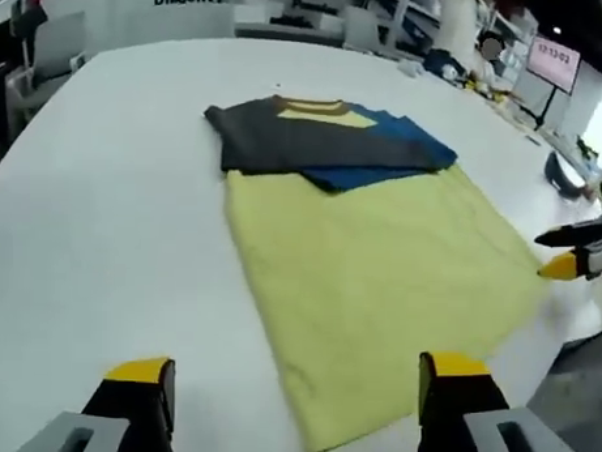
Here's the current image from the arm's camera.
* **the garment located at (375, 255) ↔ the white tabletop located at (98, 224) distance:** 241 millimetres
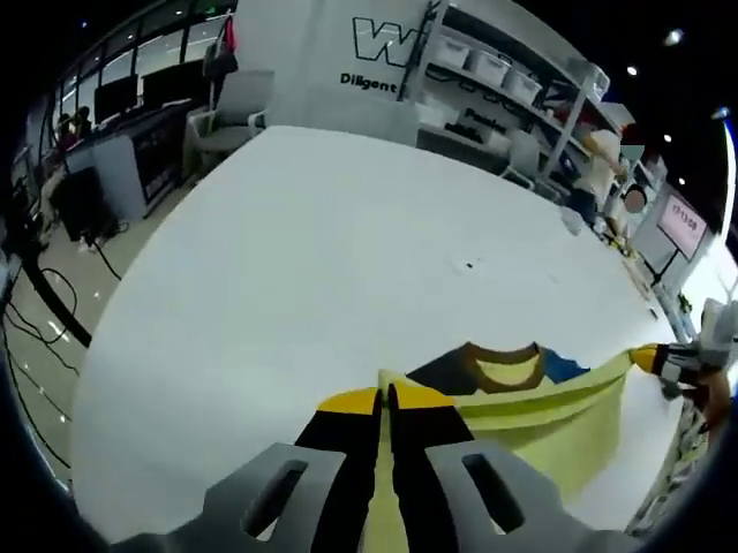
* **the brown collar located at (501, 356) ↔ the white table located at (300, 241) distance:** 287 millimetres
